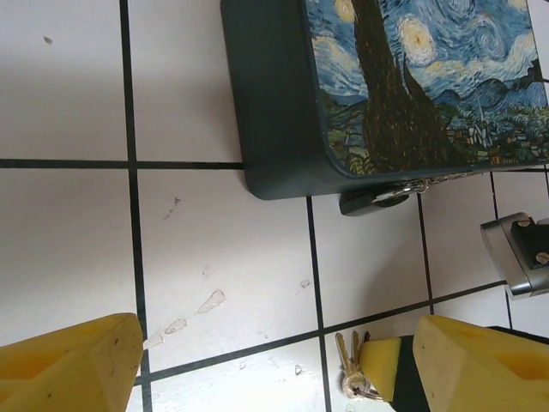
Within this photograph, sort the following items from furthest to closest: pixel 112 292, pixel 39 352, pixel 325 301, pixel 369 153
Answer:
pixel 325 301 → pixel 112 292 → pixel 369 153 → pixel 39 352

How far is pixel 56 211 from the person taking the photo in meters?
0.14

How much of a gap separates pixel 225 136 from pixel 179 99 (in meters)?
0.03

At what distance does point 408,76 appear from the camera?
143 millimetres

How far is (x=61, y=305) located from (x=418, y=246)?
0.22m

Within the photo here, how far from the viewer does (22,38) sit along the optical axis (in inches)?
5.73

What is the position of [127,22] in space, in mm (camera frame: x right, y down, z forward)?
(-72, -92, 167)

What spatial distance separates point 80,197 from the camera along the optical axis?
0.15m

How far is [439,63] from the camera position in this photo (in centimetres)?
15.4

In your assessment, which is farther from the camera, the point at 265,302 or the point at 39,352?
the point at 265,302

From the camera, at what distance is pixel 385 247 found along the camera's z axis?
232 millimetres

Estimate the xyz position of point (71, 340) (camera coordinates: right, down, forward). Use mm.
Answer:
(-45, 29, 74)

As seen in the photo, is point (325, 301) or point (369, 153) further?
point (325, 301)

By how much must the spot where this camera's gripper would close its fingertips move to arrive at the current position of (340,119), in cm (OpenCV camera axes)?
(2.3, -6.6, 2.9)

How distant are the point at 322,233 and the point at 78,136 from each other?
14.0 cm

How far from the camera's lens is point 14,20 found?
14.5 centimetres

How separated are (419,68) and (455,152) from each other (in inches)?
1.59

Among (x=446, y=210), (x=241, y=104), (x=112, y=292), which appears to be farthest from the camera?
(x=446, y=210)

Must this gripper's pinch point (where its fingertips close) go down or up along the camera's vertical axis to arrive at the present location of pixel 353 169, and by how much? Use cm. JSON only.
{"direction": "up", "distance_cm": 4.8}

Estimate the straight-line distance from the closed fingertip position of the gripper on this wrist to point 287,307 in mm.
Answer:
101

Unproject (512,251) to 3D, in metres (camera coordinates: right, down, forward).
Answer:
(0.123, 0.023, 0.172)

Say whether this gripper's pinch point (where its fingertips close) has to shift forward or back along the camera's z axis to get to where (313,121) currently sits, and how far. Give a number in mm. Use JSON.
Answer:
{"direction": "forward", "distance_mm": 27}

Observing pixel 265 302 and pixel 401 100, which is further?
pixel 265 302

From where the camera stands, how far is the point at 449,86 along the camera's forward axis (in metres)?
0.15

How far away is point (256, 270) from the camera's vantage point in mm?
185

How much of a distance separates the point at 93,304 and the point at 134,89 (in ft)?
0.34

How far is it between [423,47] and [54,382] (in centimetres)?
17.2
